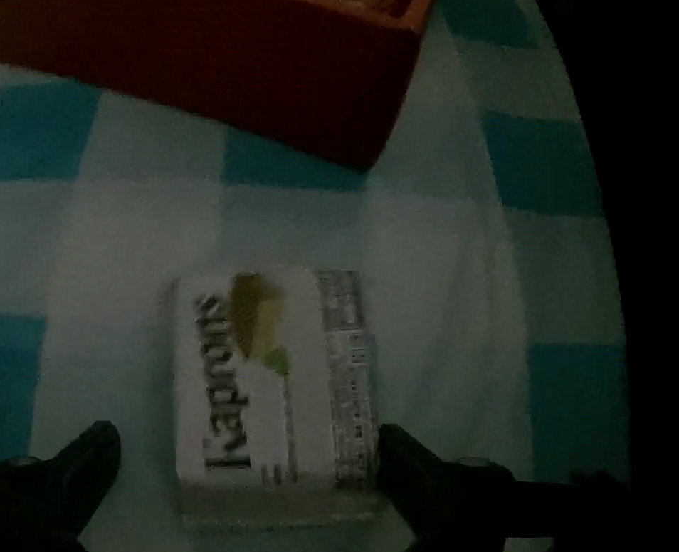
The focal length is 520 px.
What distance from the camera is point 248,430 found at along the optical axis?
142mm

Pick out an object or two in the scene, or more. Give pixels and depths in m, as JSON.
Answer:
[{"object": "blue-and-white checked cloth", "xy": [23, 147], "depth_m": 0.189}, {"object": "red box", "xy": [179, 33], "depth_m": 0.172}]

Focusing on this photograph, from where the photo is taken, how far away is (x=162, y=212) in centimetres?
18.6

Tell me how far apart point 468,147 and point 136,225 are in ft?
0.468

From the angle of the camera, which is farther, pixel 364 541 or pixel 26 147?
pixel 26 147

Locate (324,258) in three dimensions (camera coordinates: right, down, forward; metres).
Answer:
(-0.005, -0.006, 0.189)

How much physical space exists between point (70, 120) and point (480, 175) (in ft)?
0.574

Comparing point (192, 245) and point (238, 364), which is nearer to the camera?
point (238, 364)

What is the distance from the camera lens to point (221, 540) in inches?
5.64

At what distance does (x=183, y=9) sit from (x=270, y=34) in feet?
0.105

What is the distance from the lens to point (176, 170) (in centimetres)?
19.5

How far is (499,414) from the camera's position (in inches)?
6.92

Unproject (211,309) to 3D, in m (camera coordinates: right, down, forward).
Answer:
(-0.038, 0.010, 0.155)

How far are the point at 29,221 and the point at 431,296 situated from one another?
0.499 ft

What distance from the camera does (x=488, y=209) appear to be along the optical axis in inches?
8.34

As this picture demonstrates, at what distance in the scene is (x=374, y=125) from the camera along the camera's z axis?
0.185 meters

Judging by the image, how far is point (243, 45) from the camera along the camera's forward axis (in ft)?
0.560

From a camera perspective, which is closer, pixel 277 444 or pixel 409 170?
pixel 277 444
